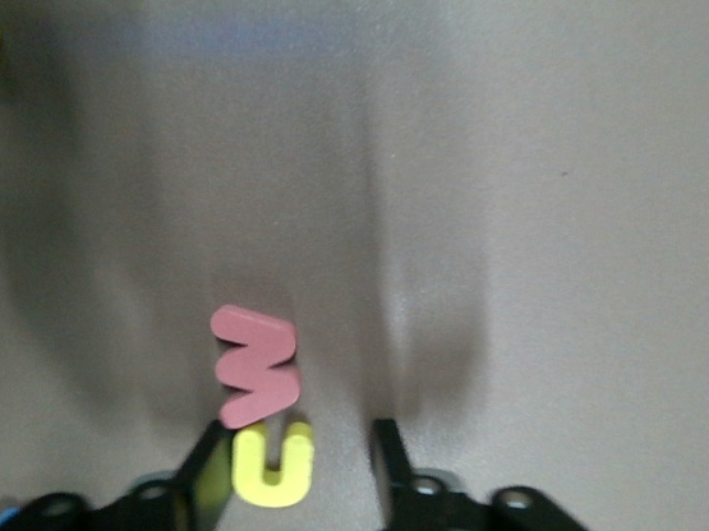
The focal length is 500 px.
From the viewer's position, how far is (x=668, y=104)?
14.7 cm

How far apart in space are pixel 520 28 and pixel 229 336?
122 millimetres

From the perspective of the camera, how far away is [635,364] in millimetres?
156

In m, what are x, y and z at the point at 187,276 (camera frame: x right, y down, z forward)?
(-0.050, 0.003, 0.147)

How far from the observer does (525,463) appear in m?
0.159

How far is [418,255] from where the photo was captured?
0.489 ft

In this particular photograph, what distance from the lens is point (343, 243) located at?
0.484ft

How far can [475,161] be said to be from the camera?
0.146m

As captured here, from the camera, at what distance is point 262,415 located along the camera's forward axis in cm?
14.6

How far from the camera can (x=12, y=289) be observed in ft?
0.476

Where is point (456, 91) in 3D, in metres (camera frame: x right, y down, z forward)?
(0.030, -0.050, 0.143)

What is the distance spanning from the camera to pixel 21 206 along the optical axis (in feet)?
0.466

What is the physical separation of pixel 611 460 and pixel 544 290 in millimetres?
60

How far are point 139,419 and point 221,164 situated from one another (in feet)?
0.273

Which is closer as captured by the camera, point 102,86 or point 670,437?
point 102,86

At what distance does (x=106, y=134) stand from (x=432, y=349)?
0.116m

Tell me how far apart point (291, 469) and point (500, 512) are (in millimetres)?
66

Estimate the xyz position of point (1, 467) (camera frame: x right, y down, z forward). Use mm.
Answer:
(-111, 64, 151)

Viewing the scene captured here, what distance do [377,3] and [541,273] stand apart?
3.64 inches
